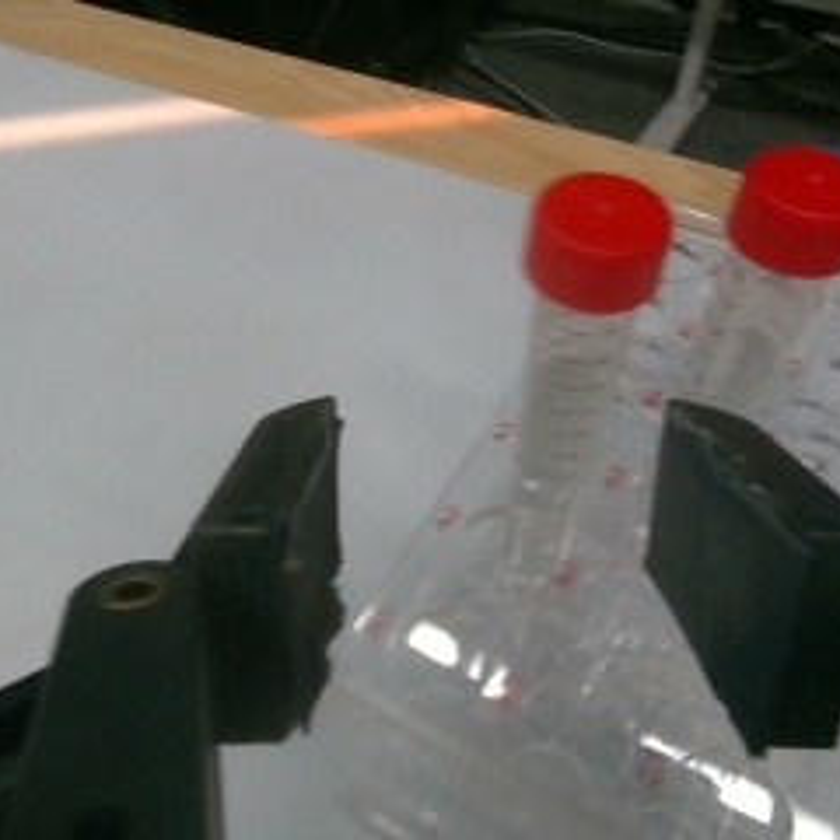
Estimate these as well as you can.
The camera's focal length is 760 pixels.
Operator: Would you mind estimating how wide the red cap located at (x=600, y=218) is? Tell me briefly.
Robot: Best guess: 19 millimeters.
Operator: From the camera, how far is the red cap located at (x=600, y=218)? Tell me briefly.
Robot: I'd estimate 108 millimeters.
